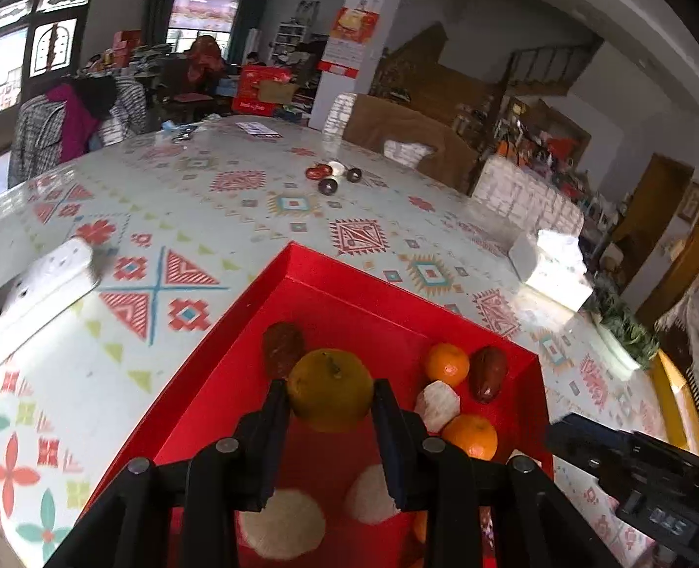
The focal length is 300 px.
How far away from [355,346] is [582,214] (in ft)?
3.323

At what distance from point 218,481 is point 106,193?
1.275ft

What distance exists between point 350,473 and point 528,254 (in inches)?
16.23

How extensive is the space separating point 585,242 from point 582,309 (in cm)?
372.8

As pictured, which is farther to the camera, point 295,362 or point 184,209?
point 184,209

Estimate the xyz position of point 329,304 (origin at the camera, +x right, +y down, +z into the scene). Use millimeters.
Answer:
(-16, 16, 242)

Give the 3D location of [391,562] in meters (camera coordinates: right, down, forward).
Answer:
(0.025, 0.145, 0.107)

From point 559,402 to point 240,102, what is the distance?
2.906m

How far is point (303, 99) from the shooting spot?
238.7 cm

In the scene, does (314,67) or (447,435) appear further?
(314,67)

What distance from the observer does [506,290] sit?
1.229 ft

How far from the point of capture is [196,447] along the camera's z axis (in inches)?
5.00

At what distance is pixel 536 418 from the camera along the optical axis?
184 mm

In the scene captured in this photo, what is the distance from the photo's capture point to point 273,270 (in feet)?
0.716

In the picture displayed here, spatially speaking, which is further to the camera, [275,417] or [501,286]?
[501,286]

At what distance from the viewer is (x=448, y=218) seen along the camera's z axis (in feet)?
1.639

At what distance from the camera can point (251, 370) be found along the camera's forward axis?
0.577ft

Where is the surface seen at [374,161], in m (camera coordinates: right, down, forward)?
(0.057, -0.274, 0.635)

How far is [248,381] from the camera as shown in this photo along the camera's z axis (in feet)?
0.554

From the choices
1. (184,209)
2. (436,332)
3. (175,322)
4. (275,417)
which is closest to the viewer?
(275,417)

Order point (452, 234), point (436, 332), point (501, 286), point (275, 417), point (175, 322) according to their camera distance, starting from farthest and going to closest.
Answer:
point (452, 234) → point (501, 286) → point (436, 332) → point (175, 322) → point (275, 417)

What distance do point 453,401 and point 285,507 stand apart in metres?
0.128

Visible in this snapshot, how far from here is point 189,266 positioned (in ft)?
0.755
